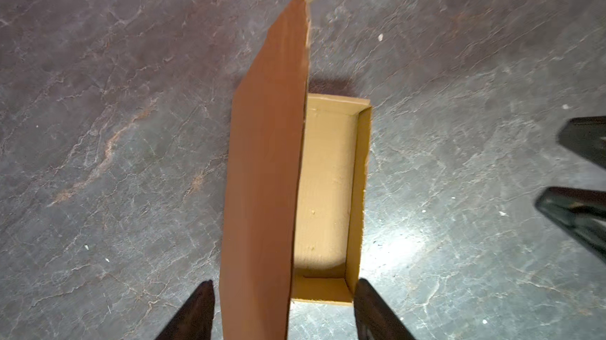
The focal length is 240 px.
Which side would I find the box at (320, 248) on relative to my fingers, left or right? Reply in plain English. To line up with the box at (320, 248), the gripper must shift right.
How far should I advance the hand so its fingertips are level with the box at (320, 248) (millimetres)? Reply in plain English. The fingertips would come level with the box at (320, 248) after a forward move of 150 mm.
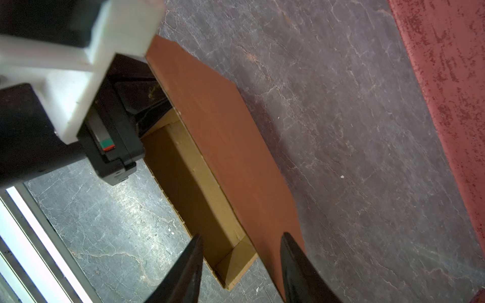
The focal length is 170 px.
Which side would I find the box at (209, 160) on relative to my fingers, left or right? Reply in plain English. To line up with the box at (209, 160), the gripper must shift left.
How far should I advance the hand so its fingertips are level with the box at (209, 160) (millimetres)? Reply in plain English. The fingertips would come level with the box at (209, 160) after a forward move of 19 mm.
